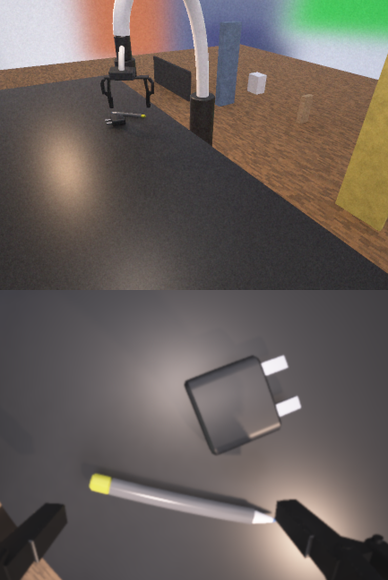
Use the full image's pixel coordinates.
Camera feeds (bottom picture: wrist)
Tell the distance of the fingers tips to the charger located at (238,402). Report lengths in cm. 6.0 centimeters
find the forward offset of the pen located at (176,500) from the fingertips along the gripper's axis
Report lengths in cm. 2.2 centimeters
